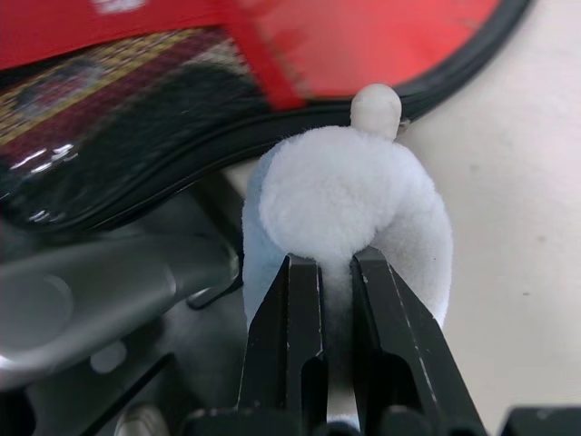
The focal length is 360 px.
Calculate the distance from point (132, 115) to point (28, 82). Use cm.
4.6
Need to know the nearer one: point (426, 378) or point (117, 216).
point (426, 378)
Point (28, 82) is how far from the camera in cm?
15.3
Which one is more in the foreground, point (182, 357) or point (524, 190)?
point (524, 190)
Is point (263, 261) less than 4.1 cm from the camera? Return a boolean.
False
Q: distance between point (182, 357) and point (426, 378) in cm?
87.5
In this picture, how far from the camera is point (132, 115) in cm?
15.7
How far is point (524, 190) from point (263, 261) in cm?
15.6
